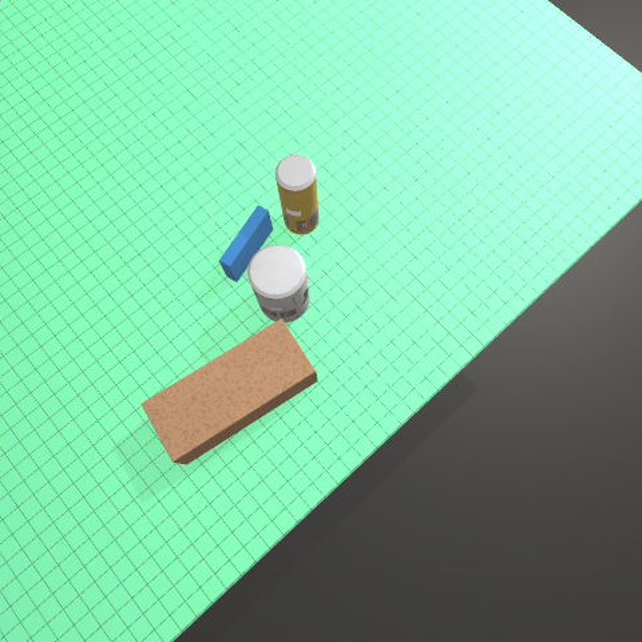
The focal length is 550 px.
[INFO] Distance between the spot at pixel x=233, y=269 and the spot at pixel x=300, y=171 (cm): 16.5 cm
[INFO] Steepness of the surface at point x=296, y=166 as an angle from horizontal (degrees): 0°
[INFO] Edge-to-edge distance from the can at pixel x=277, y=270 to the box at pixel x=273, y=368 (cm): 1.3 cm
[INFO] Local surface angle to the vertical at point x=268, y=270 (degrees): 90°
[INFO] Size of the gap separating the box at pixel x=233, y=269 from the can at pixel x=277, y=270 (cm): 3.6 cm
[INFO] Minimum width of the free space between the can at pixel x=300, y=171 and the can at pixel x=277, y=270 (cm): 6.6 cm
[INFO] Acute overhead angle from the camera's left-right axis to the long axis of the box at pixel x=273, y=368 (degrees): 33°
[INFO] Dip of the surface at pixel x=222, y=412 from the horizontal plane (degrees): 0°
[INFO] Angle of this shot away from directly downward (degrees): 17°
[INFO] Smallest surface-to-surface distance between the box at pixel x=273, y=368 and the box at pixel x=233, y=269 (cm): 10.3 cm
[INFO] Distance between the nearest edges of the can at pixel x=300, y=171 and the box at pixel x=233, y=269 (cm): 1.9 cm
